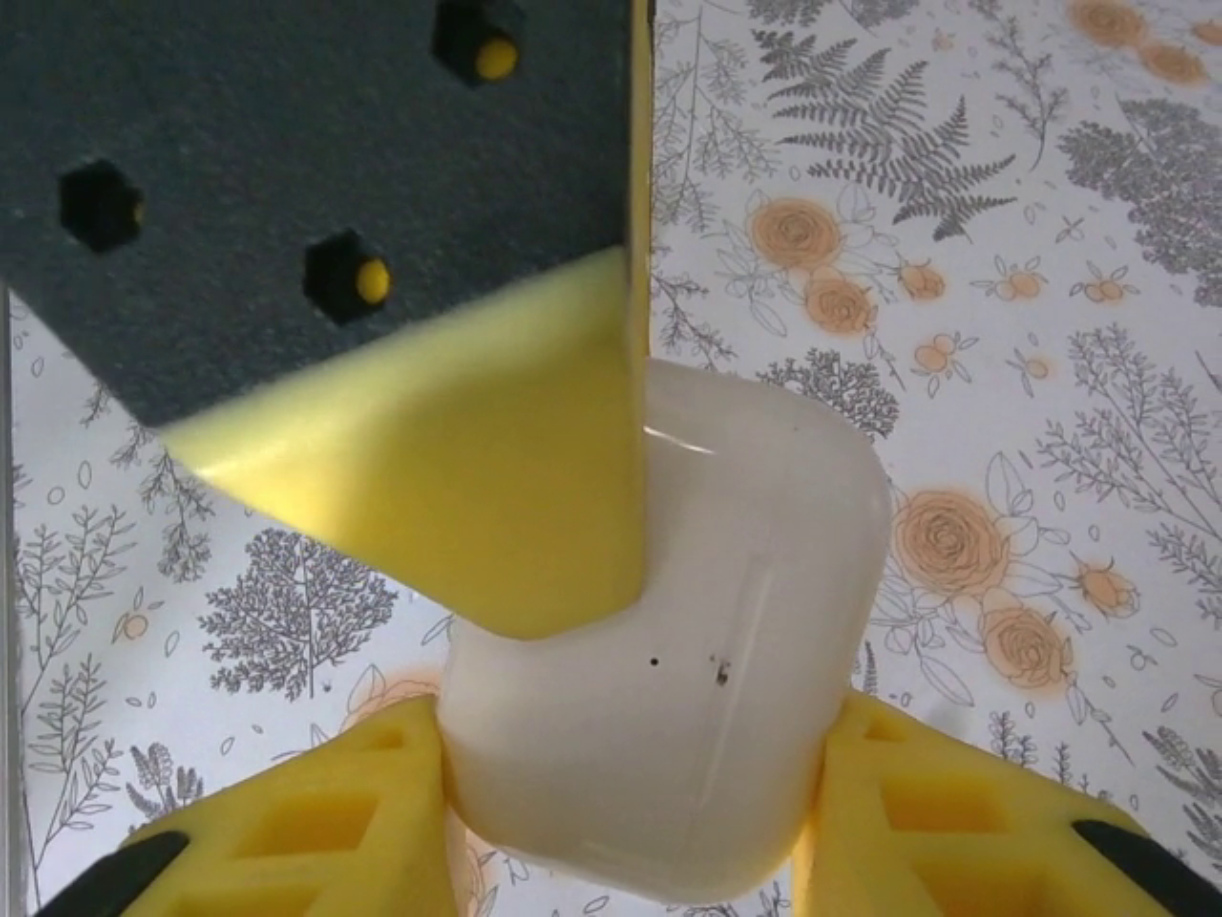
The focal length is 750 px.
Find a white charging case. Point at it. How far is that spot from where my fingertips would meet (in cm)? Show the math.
Where the fingertips would meet: pixel (626, 742), depth ~ 9.3 cm
White charging case: pixel (634, 753), depth ~ 7.5 cm
Ahead = object depth - fingertip depth = 7.5 - 9.3 = -1.8 cm
Right of the fingertips ~ 0.1 cm
Down from the fingertips ~ -0.6 cm
Total distance = sqrt(ahead**2 + right**2 + down**2) = sqrt((-1.8)**2 + 0.1**2 + (-0.6)**2) = 1.9 cm
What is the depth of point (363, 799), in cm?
7.1
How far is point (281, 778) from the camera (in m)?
0.072
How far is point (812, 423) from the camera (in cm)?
7.8
